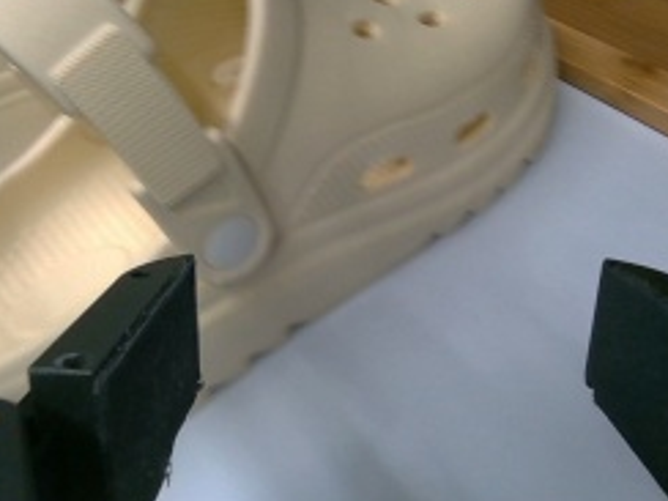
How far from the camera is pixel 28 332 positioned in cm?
17.5

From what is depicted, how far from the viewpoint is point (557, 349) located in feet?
0.585

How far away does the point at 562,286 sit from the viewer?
0.627 ft

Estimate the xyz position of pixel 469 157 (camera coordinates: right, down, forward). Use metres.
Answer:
(0.045, -0.031, 0.199)

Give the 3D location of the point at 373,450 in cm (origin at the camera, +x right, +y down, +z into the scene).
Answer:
(1.1, 5.7, 17.0)

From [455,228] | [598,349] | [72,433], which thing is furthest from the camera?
[455,228]

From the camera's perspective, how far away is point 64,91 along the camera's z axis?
4.76 inches

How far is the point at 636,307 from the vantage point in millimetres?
87

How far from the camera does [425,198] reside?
19.4 centimetres

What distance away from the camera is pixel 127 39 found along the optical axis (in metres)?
0.121

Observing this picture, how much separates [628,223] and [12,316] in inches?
7.88

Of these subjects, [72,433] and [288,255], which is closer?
[72,433]

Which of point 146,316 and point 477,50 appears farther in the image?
point 477,50

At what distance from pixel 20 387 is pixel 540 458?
136 mm

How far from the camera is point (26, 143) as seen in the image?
0.838 feet

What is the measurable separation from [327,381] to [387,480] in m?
0.036

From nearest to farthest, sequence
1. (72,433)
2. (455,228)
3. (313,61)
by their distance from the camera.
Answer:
(72,433) < (313,61) < (455,228)

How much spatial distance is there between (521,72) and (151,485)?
0.588ft

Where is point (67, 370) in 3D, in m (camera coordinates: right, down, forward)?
(-0.030, 0.013, 0.066)

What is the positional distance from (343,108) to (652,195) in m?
0.117

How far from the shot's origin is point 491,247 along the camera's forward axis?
205 millimetres

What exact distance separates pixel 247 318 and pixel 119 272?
0.044 m

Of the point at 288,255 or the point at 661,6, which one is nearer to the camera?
the point at 288,255
